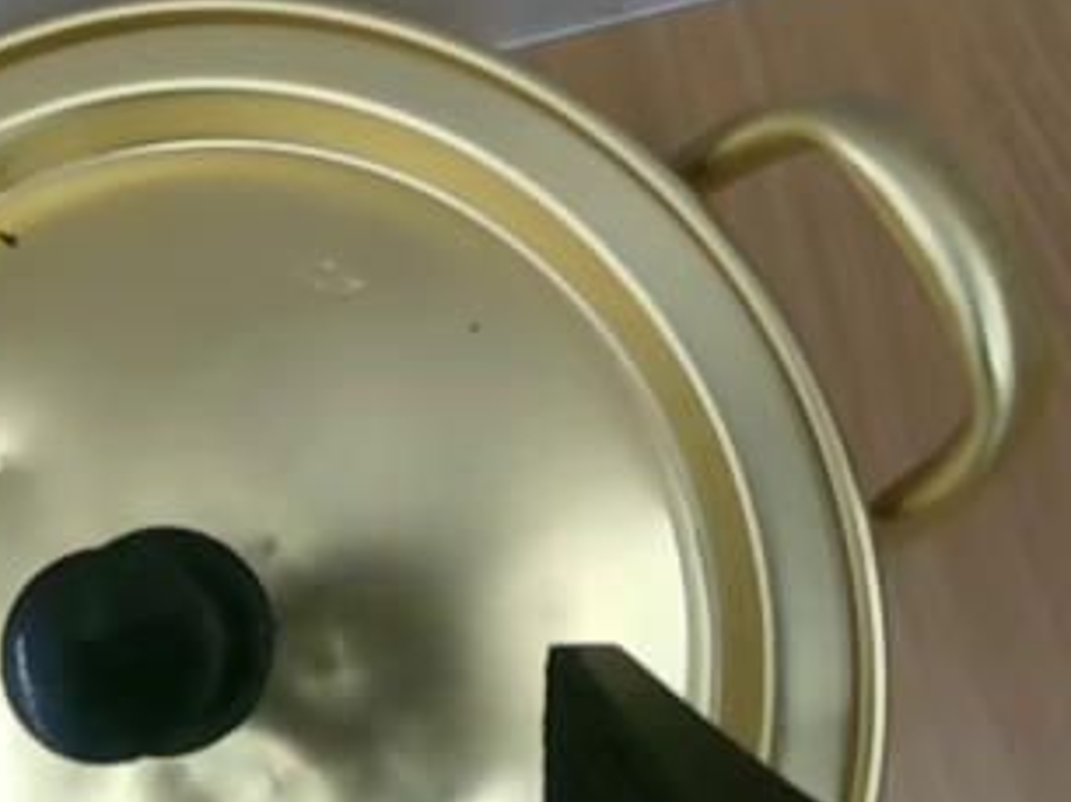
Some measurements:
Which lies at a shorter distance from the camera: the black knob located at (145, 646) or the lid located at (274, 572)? The black knob
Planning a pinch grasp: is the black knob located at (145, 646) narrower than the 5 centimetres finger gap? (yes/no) Yes
